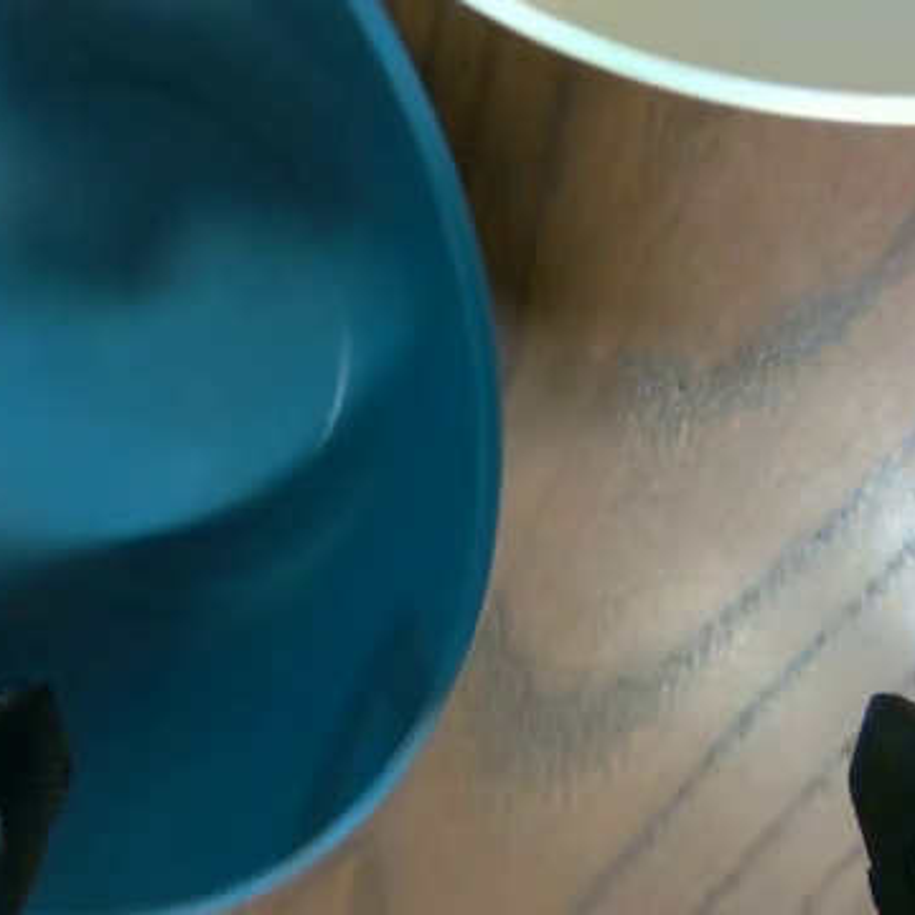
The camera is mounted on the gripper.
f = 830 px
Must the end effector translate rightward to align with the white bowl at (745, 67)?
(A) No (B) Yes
B
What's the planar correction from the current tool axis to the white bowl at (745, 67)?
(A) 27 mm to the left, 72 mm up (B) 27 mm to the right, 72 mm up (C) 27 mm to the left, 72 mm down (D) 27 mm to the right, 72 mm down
B
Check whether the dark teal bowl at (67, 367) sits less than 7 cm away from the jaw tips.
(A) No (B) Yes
A
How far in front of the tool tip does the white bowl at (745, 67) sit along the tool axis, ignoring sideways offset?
11 mm
